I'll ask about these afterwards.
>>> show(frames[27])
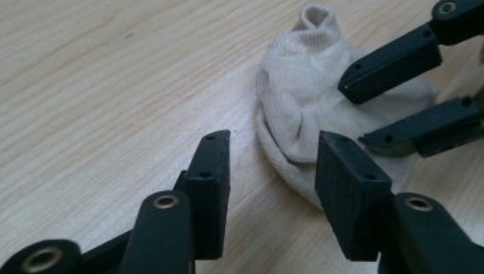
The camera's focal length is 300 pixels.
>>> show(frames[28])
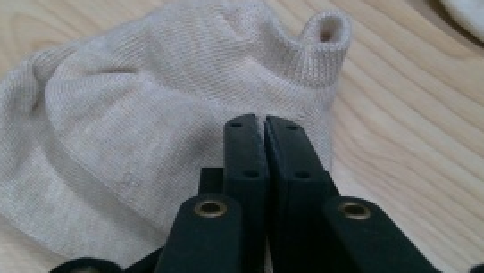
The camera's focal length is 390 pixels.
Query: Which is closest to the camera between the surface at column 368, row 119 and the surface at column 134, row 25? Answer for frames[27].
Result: The surface at column 368, row 119
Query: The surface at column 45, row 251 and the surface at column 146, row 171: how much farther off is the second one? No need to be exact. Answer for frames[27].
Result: 75 mm
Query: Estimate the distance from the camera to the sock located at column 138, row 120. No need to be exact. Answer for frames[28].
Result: 94 mm
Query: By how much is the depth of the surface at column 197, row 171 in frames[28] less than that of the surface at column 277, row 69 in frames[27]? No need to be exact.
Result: 37 mm
